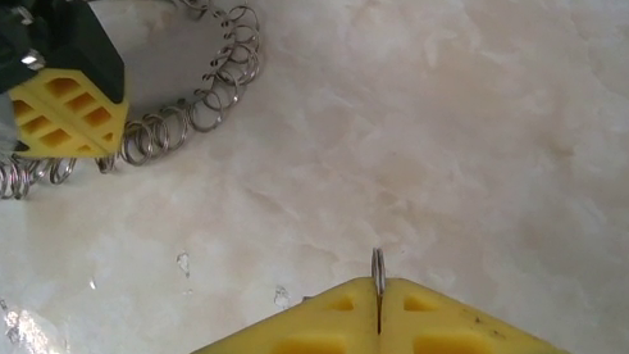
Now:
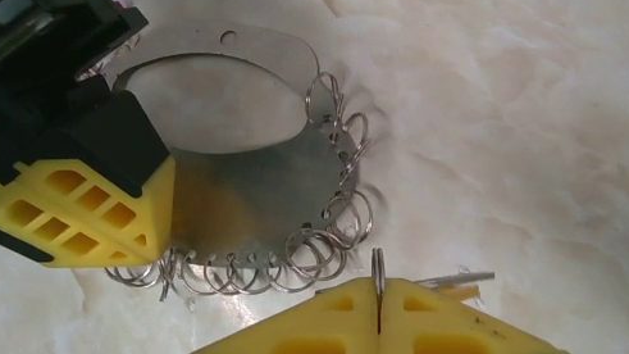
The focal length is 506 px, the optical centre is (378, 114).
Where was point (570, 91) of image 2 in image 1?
[376, 142]
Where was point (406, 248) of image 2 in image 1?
[232, 271]
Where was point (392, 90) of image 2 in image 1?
[232, 135]
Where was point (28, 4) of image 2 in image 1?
moved
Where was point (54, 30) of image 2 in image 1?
moved
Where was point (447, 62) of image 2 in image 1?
[281, 114]
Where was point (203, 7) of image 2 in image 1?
hidden
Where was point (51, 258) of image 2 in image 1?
moved
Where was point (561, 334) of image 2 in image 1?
hidden
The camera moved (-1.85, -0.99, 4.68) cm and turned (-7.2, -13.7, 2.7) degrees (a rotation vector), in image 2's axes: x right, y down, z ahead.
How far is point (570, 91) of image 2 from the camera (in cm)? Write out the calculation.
In image 1: (376, 142)
Lens distortion: small
Without the rotation = (376, 142) rotated by (7.2, 13.7, -2.7) degrees = (499, 75)
Disparity in x = 499 - 570 = -71 px
Pixels from centre = 499 - 378 = 121 px
Depth = (focal length * move right - pixels from centre * move ahead) / disparity = (506 * (-1.85) - 121 * 4.68) / (-71) = (-936.1 - 566.28) / (-71) = -1502.38 / (-71) = 21.2 cm
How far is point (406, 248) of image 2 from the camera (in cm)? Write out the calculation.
In image 1: (232, 271)
Lens distortion: small
Without the rotation = (232, 271) rotated by (7.2, 13.7, -2.7) degrees = (365, 202)
Disparity in y = 202 - 248 = -46 px
Pixels from centre = 202 - 114 = 88 px
Depth = (focal length * move down - pixels from centre * move ahead) / disparity = (506 * (-0.99) - 88 * 4.68) / (-46) = (-500.94 - 411.84) / (-46) = -912.78 / (-46) = 19.8 cm
